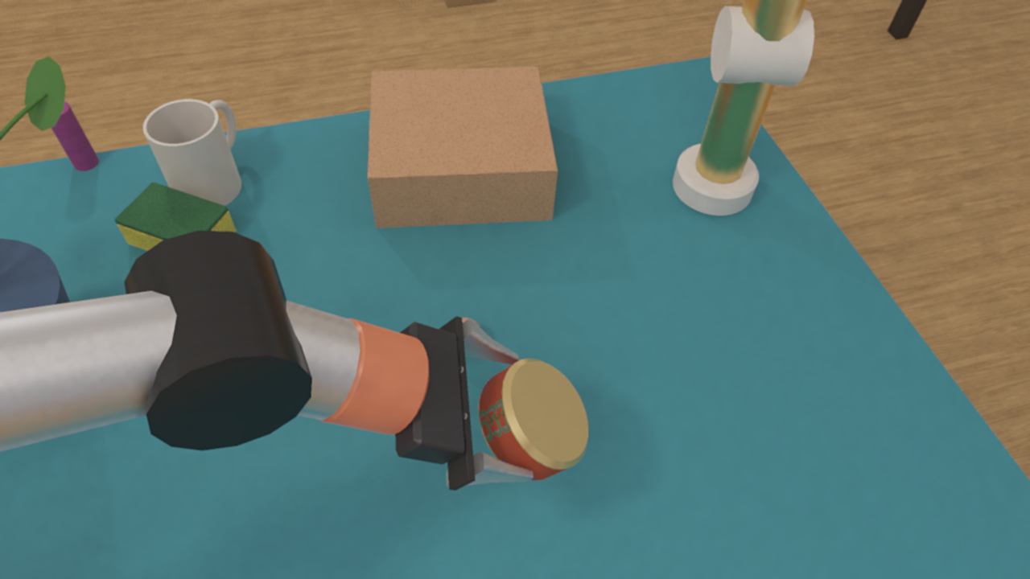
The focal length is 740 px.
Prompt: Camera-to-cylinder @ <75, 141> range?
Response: 33.1 inches

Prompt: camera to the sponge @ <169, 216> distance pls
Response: 30.7 inches

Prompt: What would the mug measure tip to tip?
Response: 4.1 inches

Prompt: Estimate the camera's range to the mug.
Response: 30.8 inches

